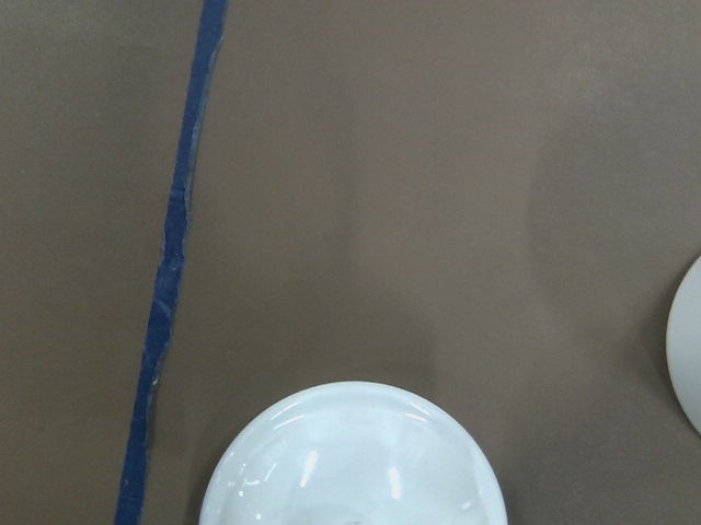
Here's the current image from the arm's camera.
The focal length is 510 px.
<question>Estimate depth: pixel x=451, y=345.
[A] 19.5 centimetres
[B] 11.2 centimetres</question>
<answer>[A]</answer>
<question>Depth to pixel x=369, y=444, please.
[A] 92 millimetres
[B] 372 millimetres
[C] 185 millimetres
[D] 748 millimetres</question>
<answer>[C]</answer>
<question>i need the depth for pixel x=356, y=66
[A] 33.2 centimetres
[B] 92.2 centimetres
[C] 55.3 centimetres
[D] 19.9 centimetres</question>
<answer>[D]</answer>
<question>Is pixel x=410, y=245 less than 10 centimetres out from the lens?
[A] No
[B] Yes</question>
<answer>[A]</answer>
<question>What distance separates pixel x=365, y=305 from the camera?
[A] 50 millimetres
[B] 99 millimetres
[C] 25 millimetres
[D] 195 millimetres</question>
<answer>[D]</answer>
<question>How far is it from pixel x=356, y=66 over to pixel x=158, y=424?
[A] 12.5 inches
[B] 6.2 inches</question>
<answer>[B]</answer>
